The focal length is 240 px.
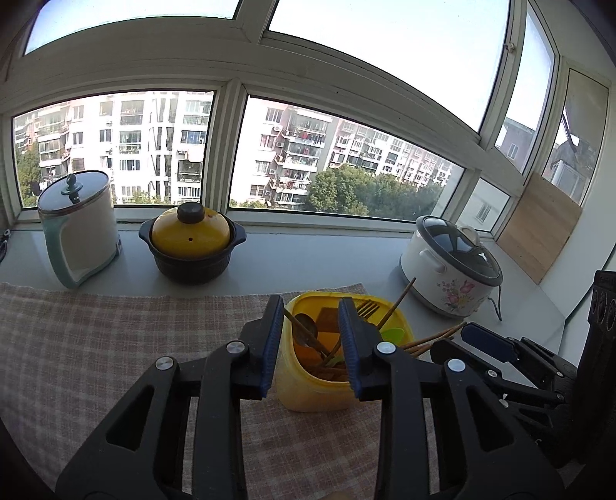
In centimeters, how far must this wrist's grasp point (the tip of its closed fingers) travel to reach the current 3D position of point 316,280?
36.3

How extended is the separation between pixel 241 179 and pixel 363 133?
33.6 centimetres

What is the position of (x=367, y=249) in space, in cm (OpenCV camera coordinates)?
(16.3, 1.9, 65.4)

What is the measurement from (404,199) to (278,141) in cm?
48.9

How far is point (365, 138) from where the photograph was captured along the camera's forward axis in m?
0.579

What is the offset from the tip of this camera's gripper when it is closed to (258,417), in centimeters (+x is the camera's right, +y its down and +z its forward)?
(-6.5, 18.8, 10.7)

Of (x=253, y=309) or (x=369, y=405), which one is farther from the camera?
(x=253, y=309)

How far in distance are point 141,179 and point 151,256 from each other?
0.649ft

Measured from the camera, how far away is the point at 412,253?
1.708 feet

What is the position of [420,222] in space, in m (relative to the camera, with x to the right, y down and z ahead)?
(0.270, -0.049, 0.530)

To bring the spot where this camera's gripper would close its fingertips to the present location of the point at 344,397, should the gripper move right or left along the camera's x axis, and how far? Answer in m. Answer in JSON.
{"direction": "right", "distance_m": 0.037}

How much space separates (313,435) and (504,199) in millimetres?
1559

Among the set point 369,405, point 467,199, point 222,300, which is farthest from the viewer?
point 467,199

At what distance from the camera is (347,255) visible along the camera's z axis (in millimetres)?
601

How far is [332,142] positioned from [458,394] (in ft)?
1.940

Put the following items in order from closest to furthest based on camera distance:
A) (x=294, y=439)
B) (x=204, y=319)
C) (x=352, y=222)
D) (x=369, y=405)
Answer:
(x=294, y=439) → (x=369, y=405) → (x=204, y=319) → (x=352, y=222)

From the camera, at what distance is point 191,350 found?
28.5 cm

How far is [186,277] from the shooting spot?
358mm

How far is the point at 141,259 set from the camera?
0.386 m

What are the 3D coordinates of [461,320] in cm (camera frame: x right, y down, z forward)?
(39.0, 19.8, 49.5)

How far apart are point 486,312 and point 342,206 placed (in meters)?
0.561

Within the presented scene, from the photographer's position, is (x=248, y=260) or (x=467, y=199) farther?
(x=467, y=199)

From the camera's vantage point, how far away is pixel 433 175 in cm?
75.1

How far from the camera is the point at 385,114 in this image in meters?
0.481

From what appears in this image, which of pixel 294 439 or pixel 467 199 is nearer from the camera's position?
pixel 294 439

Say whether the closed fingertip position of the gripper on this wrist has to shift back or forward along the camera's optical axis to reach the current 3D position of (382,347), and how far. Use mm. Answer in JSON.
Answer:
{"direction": "back", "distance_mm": 55}

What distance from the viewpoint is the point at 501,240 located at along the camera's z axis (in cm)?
115.0
